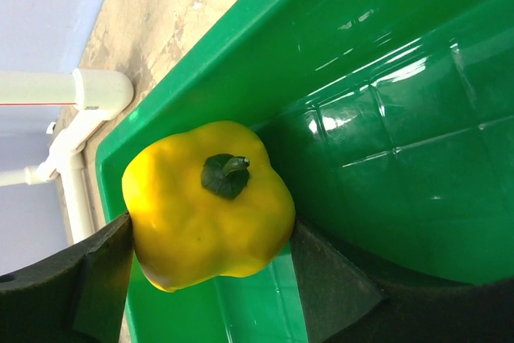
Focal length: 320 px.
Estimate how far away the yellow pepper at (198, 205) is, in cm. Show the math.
Real size ≈ 6.4 cm
Opposite edges: (132, 220), (286, 187)
Apparent size = sqrt((286 - 132)^2 + (220 - 187)^2) = 157 px
Distance from the camera = focal length * real size / apparent size = 320 * 6.4 / 157 = 13.0 cm
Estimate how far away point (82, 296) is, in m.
0.086
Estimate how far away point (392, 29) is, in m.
0.097
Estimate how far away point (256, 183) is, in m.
0.129
